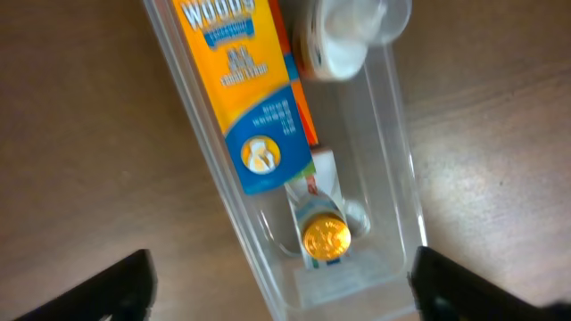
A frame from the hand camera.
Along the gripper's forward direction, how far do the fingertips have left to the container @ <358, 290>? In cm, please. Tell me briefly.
11.9 centimetres.
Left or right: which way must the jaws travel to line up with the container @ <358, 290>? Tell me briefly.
Easy: right.
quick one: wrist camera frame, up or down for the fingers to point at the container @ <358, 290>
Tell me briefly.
Down, as the camera sees it.
